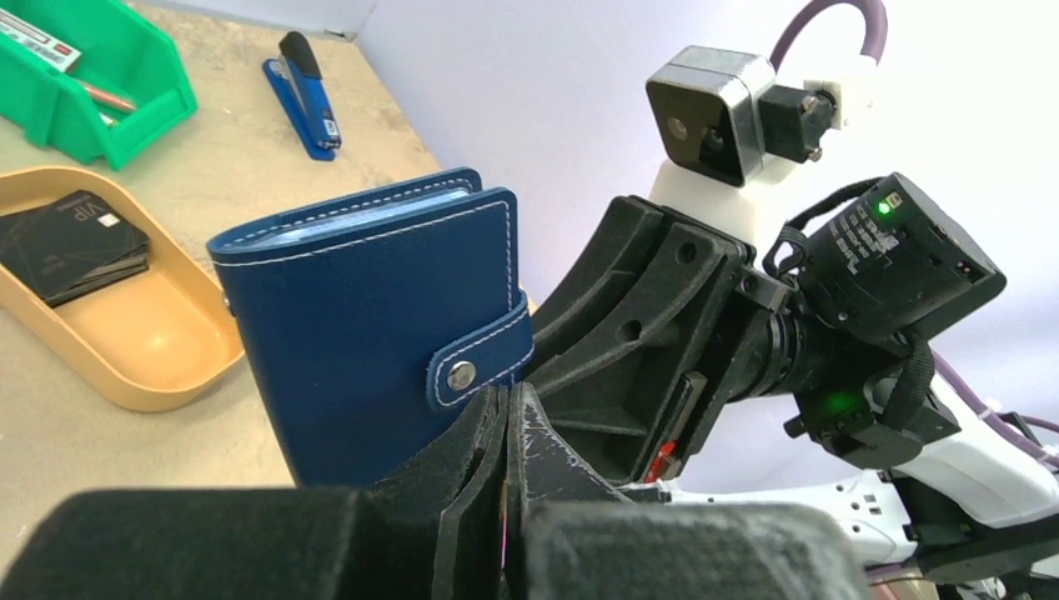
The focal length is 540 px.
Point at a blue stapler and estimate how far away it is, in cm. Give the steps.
Position in the image: (292, 71)
Opposite edges: (280, 43), (329, 159)
Span in pixels = sqrt((329 - 280)^2 + (159 - 43)^2) = 126 px
Real span ≈ 14.8 cm
Depth = focal length * real span / span in pixels = 540 * 14.8 / 126 = 63.4 cm
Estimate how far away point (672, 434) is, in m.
0.20
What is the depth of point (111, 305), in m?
0.39
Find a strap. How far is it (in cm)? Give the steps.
Position in the image: (480, 361)
Opposite edges: (427, 400), (531, 327)
Span in pixels = sqrt((531 - 427)^2 + (400 - 327)^2) = 127 px
Real span ≈ 4.0 cm
Depth = focal length * real span / span in pixels = 540 * 4.0 / 127 = 17.0 cm
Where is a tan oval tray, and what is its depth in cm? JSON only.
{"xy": [145, 334], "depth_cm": 39.9}
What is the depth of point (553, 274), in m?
0.80
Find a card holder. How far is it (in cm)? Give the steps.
Position in the image: (380, 306)
Opposite edges: (254, 373), (517, 279)
Span in pixels = sqrt((517 - 254)^2 + (373 - 279)^2) = 279 px
Real span ≈ 7.4 cm
Depth = focal length * real span / span in pixels = 540 * 7.4 / 279 = 14.3 cm
